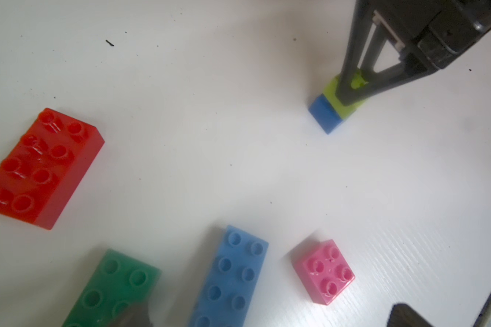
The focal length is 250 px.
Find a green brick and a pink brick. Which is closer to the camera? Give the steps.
Green brick: pixel (123, 279), depth ≈ 13.7 cm
Pink brick: pixel (326, 274), depth ≈ 17.7 cm
Depths: 13.7 < 17.7
Closer to the camera: green brick
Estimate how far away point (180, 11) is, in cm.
23.4
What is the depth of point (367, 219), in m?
0.223
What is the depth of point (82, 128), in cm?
15.2
